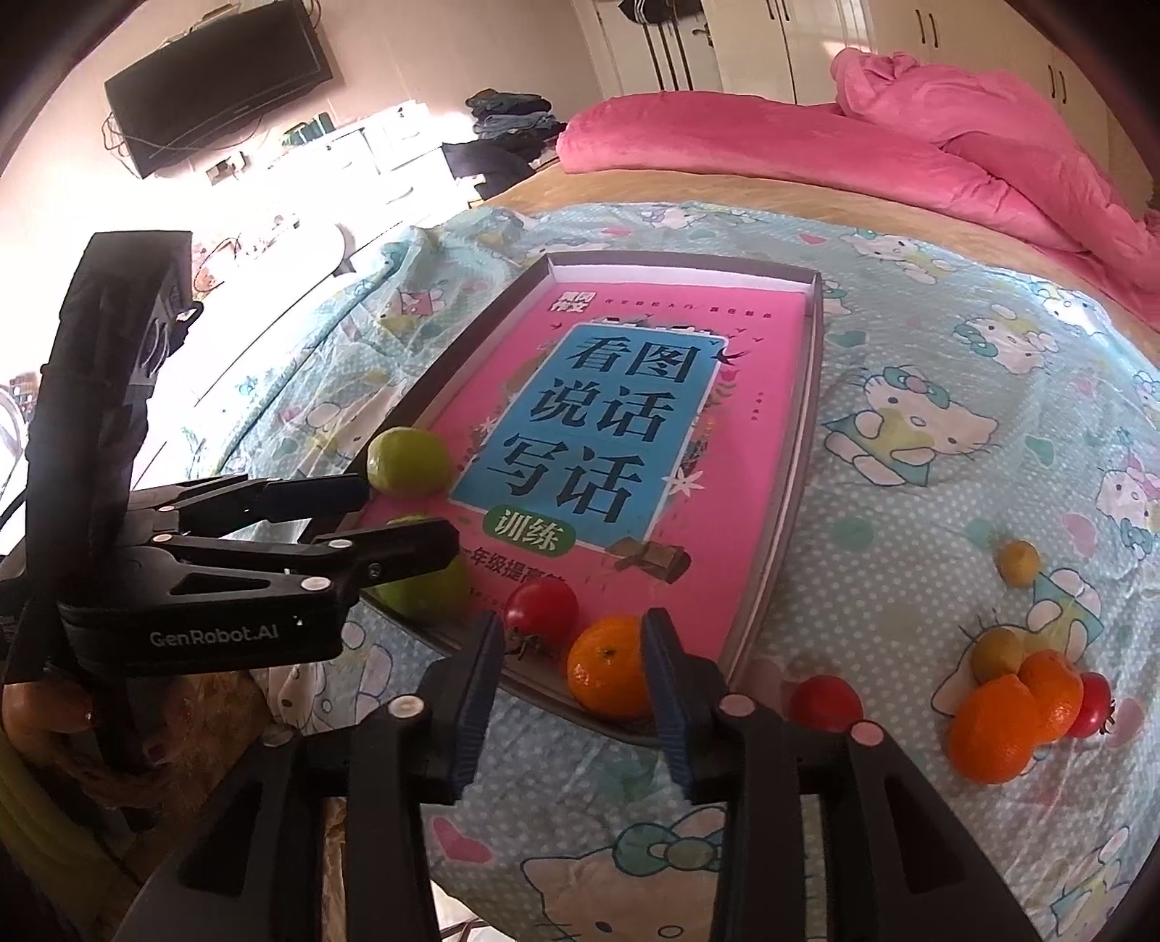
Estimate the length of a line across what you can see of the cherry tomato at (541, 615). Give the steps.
Actual span ≈ 2.8 cm
Edges: (541, 577), (541, 649)
Apparent span = 649 - 577 = 72 px
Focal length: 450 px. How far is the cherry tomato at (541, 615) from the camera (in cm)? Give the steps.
Depth = focal length × actual span / apparent span = 450 × 2.8 / 72 = 17.5 cm
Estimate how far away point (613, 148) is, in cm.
59.0
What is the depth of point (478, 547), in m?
0.216
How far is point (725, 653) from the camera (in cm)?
15.6
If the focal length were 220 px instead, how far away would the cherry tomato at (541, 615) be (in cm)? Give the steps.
Depth = focal length × actual span / apparent span = 220 × 2.8 / 72 = 8.6 cm
